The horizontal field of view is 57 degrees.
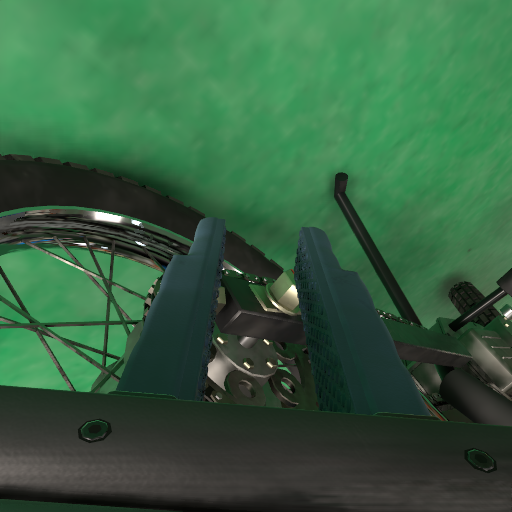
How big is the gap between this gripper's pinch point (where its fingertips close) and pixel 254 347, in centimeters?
17.8

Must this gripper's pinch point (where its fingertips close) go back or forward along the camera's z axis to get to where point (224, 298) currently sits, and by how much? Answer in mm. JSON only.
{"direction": "forward", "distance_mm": 100}

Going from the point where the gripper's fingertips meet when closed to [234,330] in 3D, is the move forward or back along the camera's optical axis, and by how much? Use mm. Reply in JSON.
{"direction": "forward", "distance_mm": 111}

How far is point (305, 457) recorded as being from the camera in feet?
0.226

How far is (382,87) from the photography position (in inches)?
27.29

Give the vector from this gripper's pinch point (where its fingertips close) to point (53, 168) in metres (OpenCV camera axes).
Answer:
(-0.200, -0.082, 0.251)

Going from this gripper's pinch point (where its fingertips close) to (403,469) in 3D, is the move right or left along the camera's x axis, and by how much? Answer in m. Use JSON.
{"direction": "right", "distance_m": 0.020}

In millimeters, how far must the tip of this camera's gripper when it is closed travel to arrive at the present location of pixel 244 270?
386

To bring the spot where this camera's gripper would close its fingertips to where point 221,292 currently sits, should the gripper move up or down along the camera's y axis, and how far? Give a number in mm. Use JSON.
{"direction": "down", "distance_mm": 28}

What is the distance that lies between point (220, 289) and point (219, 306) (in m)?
0.011

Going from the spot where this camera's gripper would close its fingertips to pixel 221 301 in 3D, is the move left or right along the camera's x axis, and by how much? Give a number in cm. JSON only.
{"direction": "left", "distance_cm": 2.4}

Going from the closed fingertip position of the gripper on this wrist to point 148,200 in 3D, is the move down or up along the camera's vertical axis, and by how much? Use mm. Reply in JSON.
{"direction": "up", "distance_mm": 61}

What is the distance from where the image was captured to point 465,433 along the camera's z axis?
0.253 ft

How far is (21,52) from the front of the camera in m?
0.431

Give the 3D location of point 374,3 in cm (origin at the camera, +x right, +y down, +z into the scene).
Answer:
(14.7, -31.3, 58.2)

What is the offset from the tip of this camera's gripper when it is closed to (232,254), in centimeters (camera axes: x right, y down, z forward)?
(-3.2, 0.2, 38.5)

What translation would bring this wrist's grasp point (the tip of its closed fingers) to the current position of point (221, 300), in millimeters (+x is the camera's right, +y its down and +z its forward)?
(-25, 33, 97)

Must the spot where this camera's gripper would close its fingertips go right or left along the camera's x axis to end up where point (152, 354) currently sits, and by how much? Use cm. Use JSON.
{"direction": "left", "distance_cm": 2.5}
